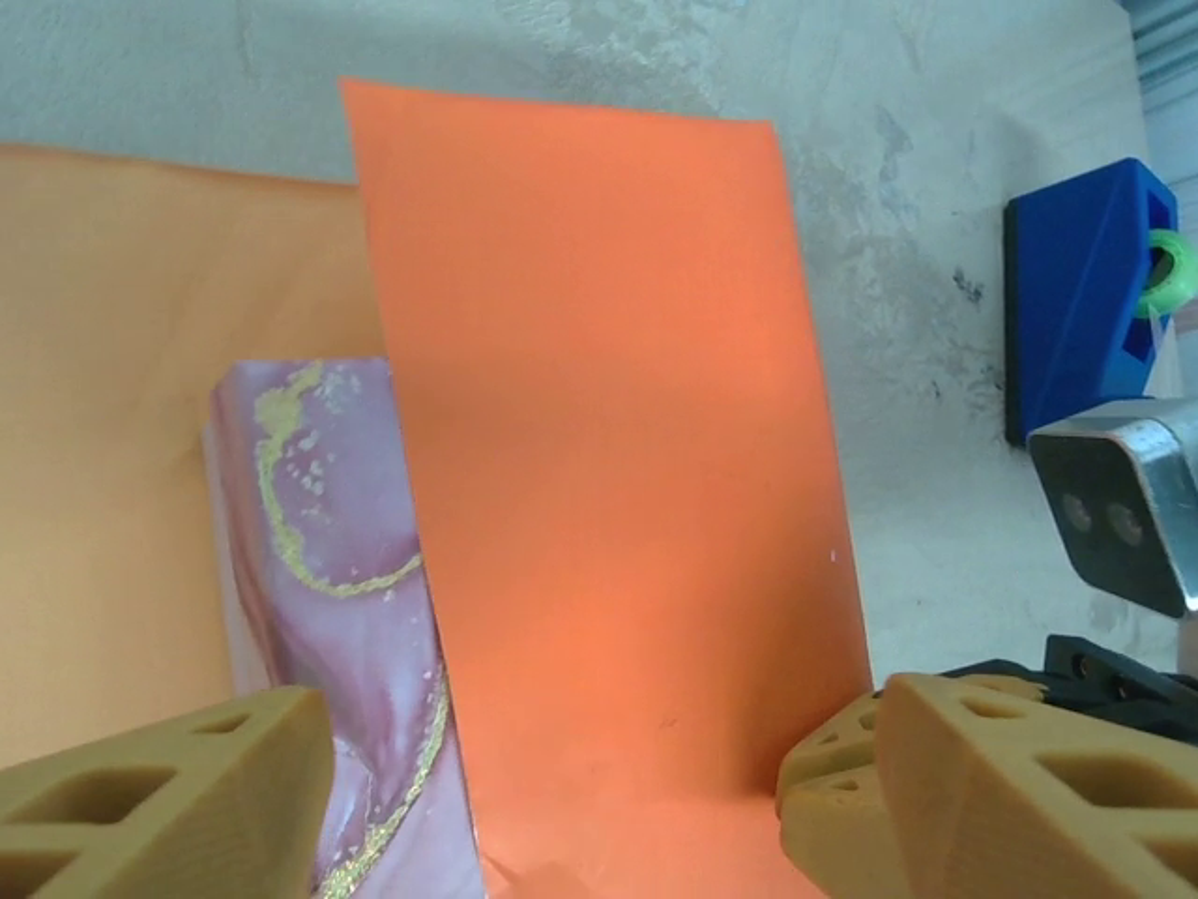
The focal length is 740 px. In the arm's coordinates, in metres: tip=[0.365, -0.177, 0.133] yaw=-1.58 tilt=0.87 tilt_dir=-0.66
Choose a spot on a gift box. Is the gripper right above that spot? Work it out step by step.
Gift box: pixel (328, 562)
Going straight down, the gripper lands at: (447, 683)
Offset right in the image: about -0.023 m
Offset up in the image: about 0.021 m
Image right, in the arm's axes = (cos(yaw), sin(yaw)) = (cos(-1.58), sin(-1.58)) = (-0.009, -1.000)
Image up, in the arm's axes = (-sin(yaw), cos(yaw)) = (1.000, -0.009)
Move = offset right * image right + offset up * image up = -0.023 * (-0.009, -1.000) + 0.021 * (1.000, -0.009) = (0.021, 0.023) m
Goal = tip + move = (0.365, -0.177) + (0.021, 0.023) = (0.386, -0.154) m
Length of the move = sqrt(0.021^2 + 0.023^2) = 0.031 m
Lined up (within 0.02 m)? 0.031 >= 0.02, so no
